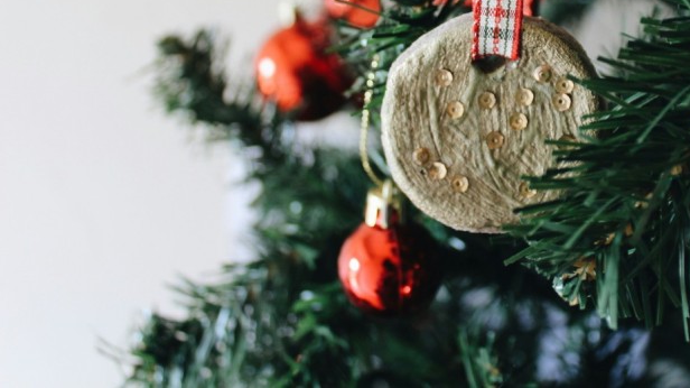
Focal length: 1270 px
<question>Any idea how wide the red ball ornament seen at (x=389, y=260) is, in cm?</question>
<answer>That'd be about 4 cm.</answer>
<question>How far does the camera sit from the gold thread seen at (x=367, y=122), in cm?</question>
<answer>About 43 cm from the camera.</answer>
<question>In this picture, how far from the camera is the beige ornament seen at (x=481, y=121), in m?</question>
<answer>Roughly 0.37 m from the viewpoint.</answer>
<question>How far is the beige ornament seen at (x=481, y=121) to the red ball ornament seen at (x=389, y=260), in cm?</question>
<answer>12 cm</answer>
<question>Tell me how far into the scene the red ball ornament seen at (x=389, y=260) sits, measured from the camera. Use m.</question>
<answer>Roughly 0.47 m from the viewpoint.</answer>
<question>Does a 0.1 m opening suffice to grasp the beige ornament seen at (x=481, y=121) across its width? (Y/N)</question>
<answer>Y</answer>
